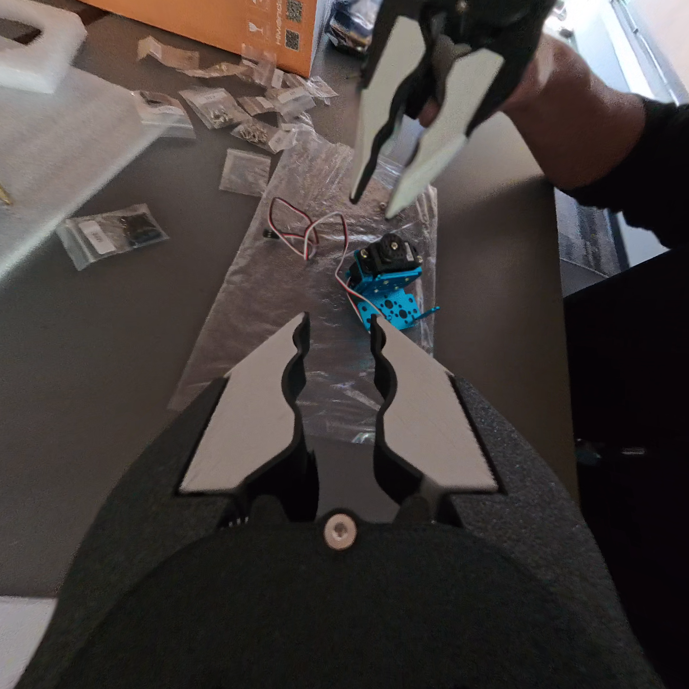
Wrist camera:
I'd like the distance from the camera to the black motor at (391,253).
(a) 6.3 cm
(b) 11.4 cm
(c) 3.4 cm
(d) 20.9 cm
d
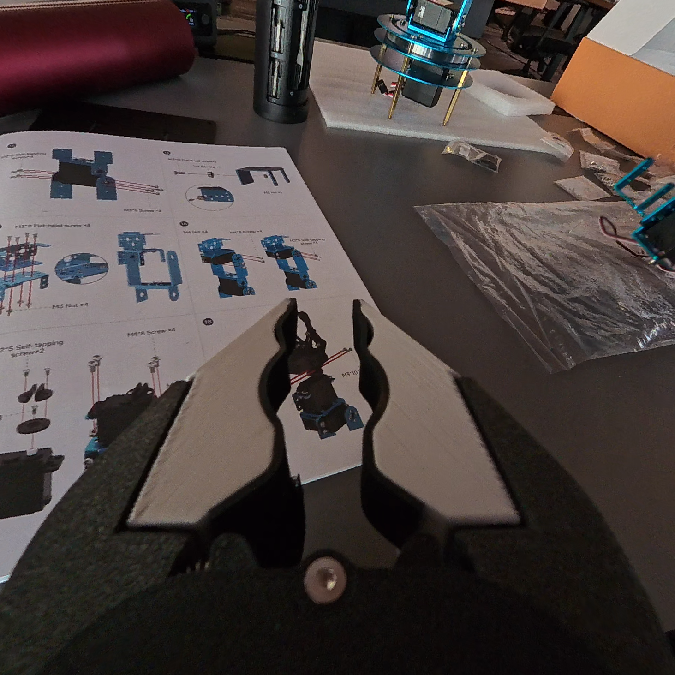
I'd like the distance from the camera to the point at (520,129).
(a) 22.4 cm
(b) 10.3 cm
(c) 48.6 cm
c
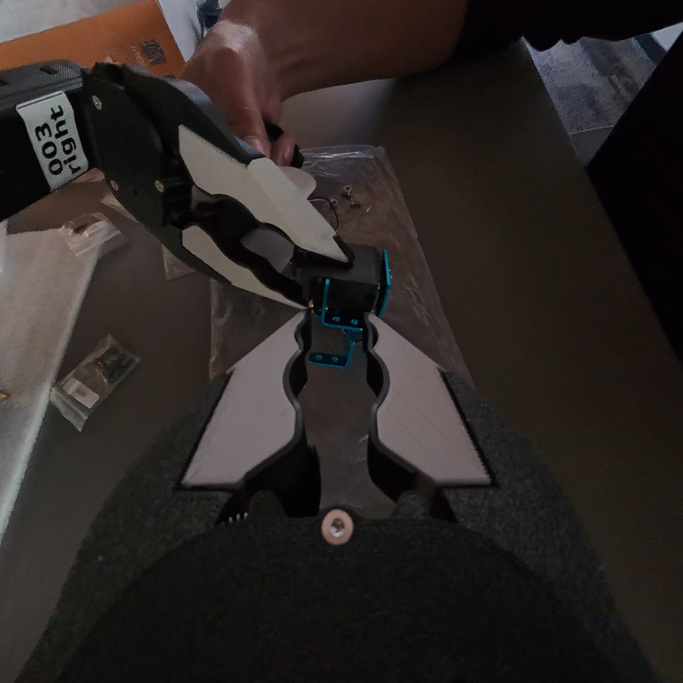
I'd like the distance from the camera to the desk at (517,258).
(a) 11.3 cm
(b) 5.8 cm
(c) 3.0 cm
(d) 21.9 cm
d
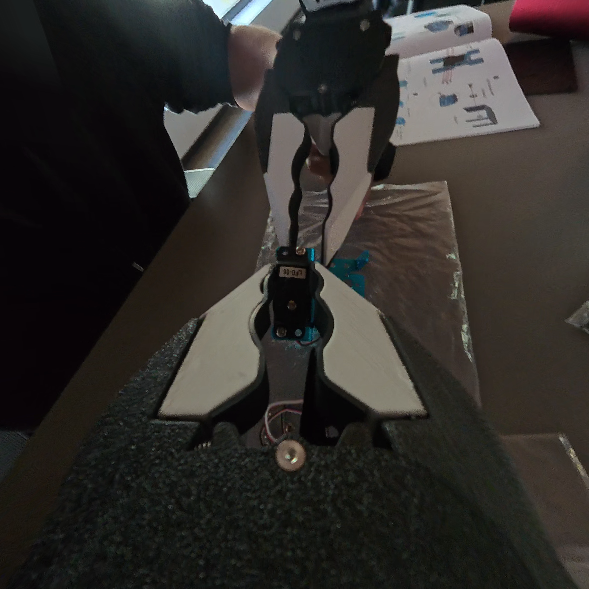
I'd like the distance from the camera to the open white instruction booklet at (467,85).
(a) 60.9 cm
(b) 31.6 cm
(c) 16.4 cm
b
